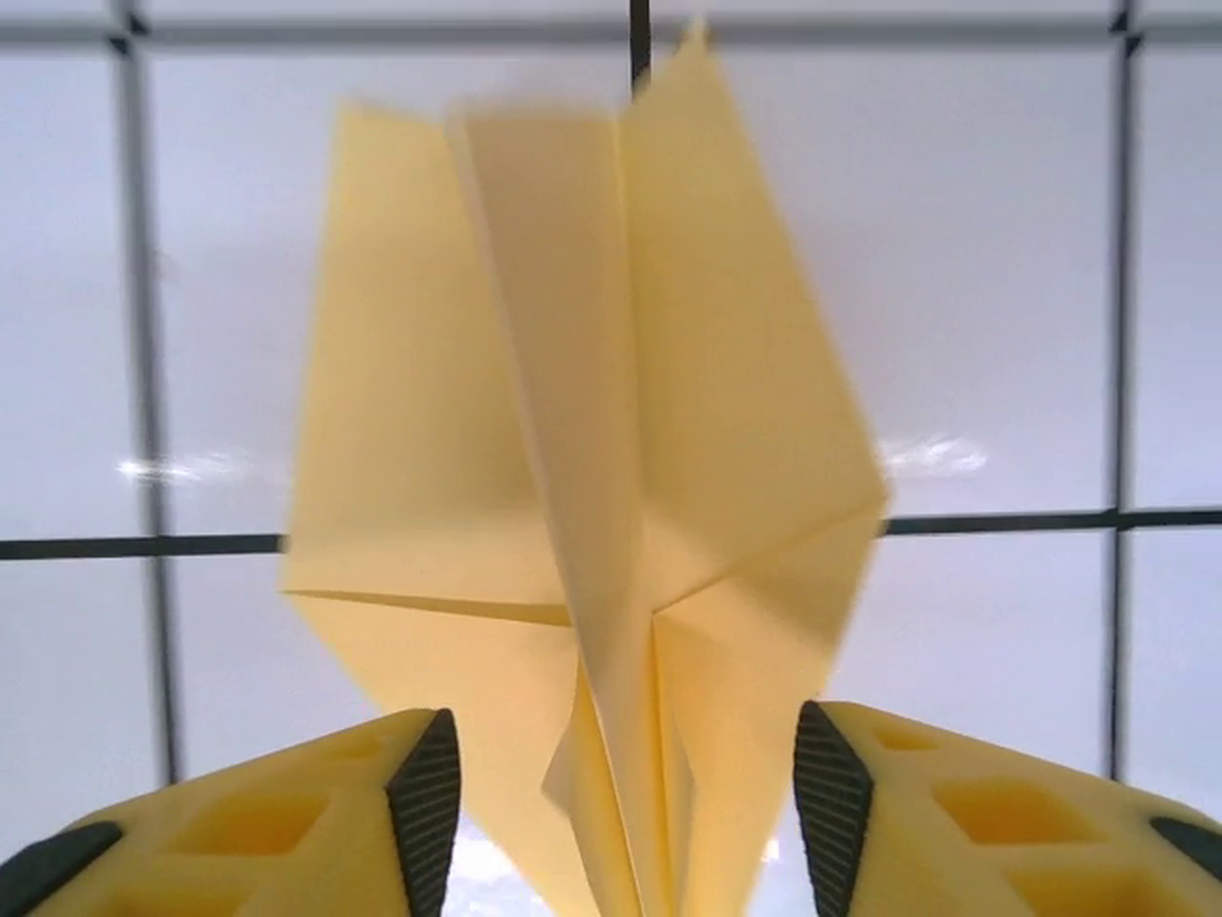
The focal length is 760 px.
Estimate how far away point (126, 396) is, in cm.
14.9
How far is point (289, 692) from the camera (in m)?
0.15
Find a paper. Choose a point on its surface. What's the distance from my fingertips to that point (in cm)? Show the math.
Where the fingertips would meet: at (627, 745), depth ≈ 9.3 cm
Paper: at (592, 495), depth ≈ 14.9 cm
Ahead = object depth - fingertip depth = 14.9 - 9.3 = 5.6 cm
Right of the fingertips ≈ -0.6 cm
Down from the fingertips ≈ -2.9 cm
Straight-line distance = √(ahead² + right² + down²) = √(5.6² + (-0.6)² + (-2.9)²) = 6.3 cm
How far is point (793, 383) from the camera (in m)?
0.15
